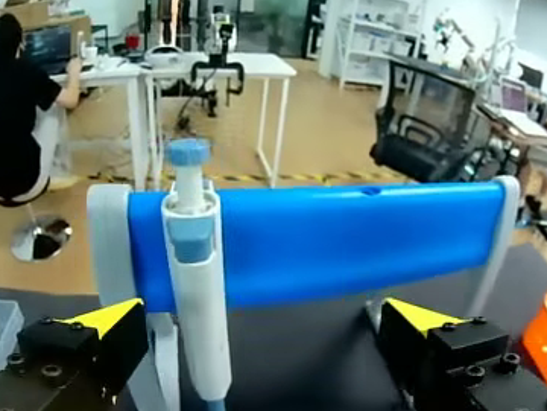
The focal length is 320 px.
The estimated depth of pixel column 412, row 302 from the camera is 1.5 feet.
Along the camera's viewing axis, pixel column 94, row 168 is 6.4 feet out.
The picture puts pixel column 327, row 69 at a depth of 14.9 feet.
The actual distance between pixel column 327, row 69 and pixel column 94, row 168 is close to 12.3 feet.
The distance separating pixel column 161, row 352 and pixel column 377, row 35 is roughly 15.3 feet.
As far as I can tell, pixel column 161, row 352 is 1.1 feet from the camera.
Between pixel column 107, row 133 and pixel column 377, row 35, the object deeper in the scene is pixel column 377, row 35.
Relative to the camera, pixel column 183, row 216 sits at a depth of 0.4 feet.
